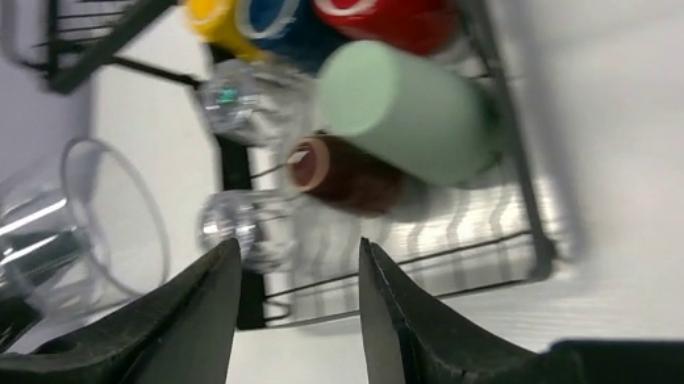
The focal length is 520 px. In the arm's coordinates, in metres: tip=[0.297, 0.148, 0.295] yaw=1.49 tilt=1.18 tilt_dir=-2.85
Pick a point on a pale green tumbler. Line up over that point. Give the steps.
Pale green tumbler: at (408, 111)
Spot straight below the gripper: (581, 268)
Gap right in the image ~ -0.052 m
Gap up in the image ~ 0.091 m
Image right, in the arm's axes = (cos(yaw), sin(yaw)) = (cos(1.49), sin(1.49)) = (0.081, 0.997)
Image up, in the arm's axes = (-sin(yaw), cos(yaw)) = (-0.997, 0.081)
Move = gap right * image right + gap up * image up = -0.052 * (0.081, 0.997) + 0.091 * (-0.997, 0.081) = (-0.095, -0.044) m
New position = tip + move = (0.297, 0.148) + (-0.095, -0.044) = (0.202, 0.104) m
Length of the move = sqrt((-0.095)**2 + (-0.044)**2) = 0.105 m
Lined up to begin with (within 0.02 m)? 0.105 >= 0.02, so no
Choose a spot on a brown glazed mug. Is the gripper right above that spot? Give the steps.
Brown glazed mug: at (329, 170)
Spot straight below the gripper: (581, 268)
Gap right in the image ~ -0.135 m
Gap up in the image ~ 0.070 m
Image right, in the arm's axes = (cos(yaw), sin(yaw)) = (cos(1.49), sin(1.49)) = (0.081, 0.997)
Image up, in the arm's axes = (-sin(yaw), cos(yaw)) = (-0.997, 0.081)
Move = gap right * image right + gap up * image up = -0.135 * (0.081, 0.997) + 0.070 * (-0.997, 0.081) = (-0.081, -0.129) m
New position = tip + move = (0.297, 0.148) + (-0.081, -0.129) = (0.216, 0.019) m
Length of the move = sqrt((-0.081)**2 + (-0.129)**2) = 0.152 m
Lined up (within 0.02 m)? 0.152 >= 0.02, so no
